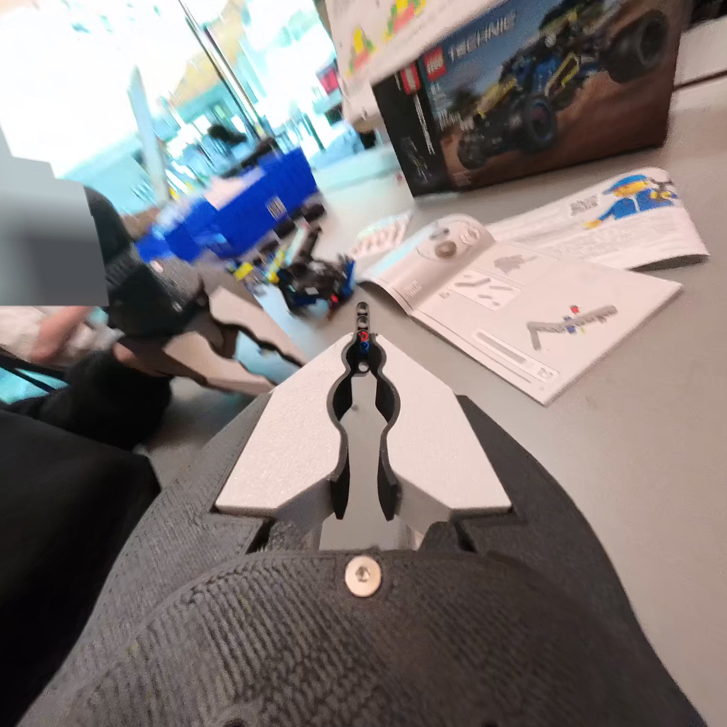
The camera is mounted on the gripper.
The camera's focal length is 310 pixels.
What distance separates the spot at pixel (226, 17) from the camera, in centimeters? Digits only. 372.4
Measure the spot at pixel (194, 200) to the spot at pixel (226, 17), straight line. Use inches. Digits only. 190.4
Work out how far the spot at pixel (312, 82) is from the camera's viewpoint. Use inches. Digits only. 162.2
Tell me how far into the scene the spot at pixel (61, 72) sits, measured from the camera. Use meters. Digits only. 3.780
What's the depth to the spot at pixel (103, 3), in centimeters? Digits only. 369.9
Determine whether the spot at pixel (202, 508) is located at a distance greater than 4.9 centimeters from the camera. Yes.
